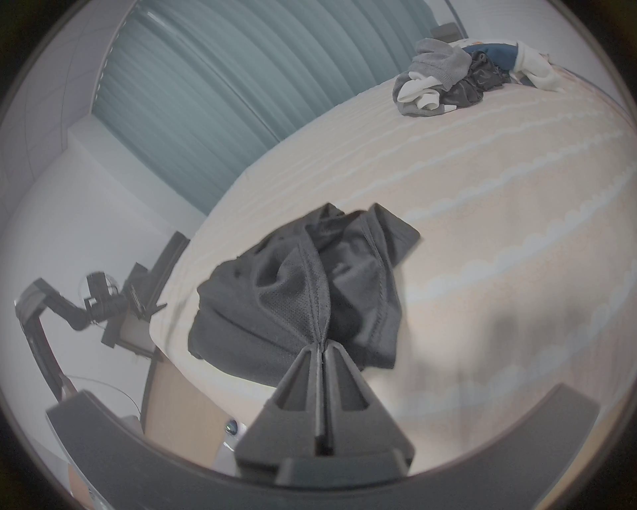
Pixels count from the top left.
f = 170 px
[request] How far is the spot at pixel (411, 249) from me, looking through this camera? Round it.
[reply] 13 cm
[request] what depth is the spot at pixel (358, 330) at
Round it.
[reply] 11 cm
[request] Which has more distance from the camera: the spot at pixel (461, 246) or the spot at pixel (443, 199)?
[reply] the spot at pixel (443, 199)
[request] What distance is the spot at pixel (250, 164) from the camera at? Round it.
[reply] 162 cm
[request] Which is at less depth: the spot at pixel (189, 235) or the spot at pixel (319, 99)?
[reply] the spot at pixel (319, 99)
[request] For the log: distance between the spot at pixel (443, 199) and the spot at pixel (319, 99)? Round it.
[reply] 154 cm
